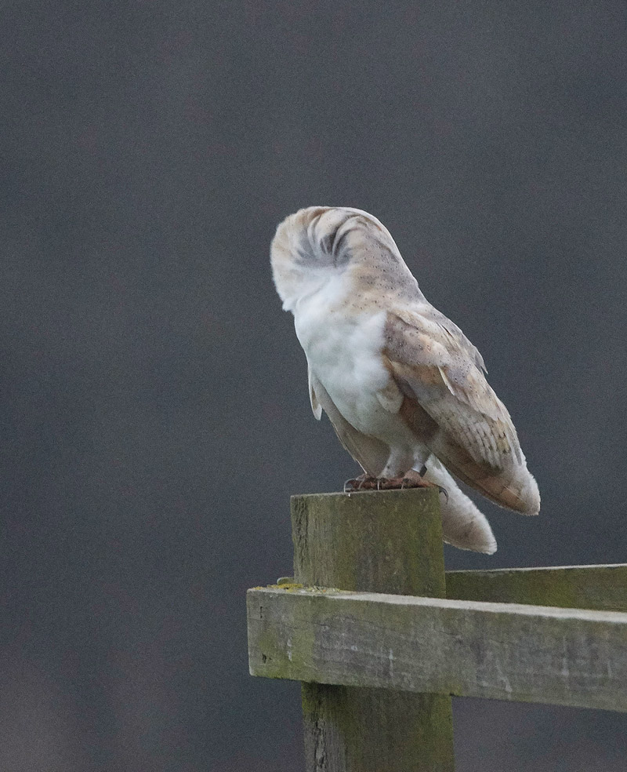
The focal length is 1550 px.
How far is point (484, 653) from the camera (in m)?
0.989
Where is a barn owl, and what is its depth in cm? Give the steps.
Pixel: (395, 371)
Opposite edges: (294, 216), (494, 550)
Size in pixels = sqrt((494 - 294)^2 + (550 - 216)^2) = 389 px
Actual size: about 33.0 cm
Distance from the camera = focal length * actual size / size in pixels = 1550 * 33.0 / 389 = 131.5 cm
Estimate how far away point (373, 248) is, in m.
1.323
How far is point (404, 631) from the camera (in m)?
1.039
